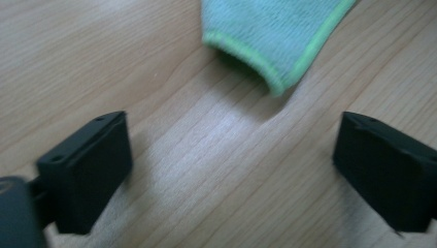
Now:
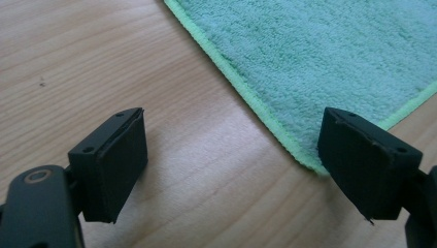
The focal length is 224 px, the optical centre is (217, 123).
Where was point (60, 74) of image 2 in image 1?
out of view
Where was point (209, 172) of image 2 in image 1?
hidden
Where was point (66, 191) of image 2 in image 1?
on the gripper
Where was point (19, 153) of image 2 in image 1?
out of view
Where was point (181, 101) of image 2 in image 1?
[86, 65]
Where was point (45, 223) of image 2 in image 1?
on the gripper
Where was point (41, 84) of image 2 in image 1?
out of view
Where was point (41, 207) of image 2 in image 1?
on the gripper
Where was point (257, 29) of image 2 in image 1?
out of view
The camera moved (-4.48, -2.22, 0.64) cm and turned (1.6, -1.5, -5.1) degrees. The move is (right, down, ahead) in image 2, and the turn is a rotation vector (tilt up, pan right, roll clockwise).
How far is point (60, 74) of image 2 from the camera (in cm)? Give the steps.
Same point in image 1: out of view, so can't triangulate
Estimated depth ≈ 11.7 cm
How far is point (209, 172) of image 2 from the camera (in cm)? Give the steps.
Same point in image 1: hidden, so can't triangulate
Estimated depth ≈ 9.8 cm
